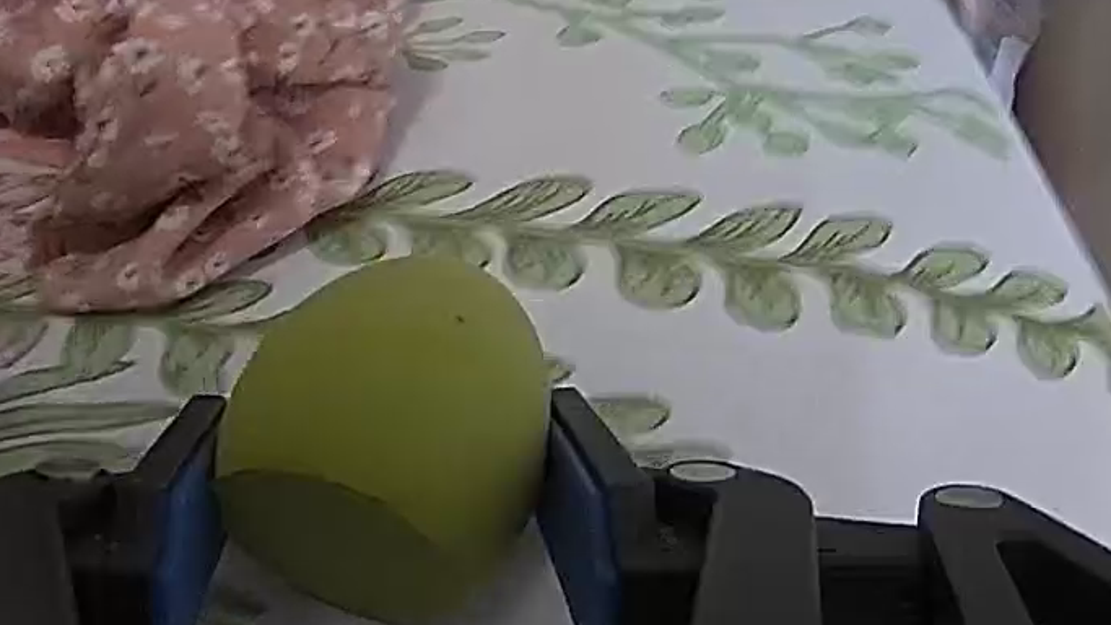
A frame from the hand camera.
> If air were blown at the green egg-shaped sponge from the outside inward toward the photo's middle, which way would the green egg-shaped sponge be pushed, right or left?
right
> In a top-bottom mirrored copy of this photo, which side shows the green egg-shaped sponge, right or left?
left
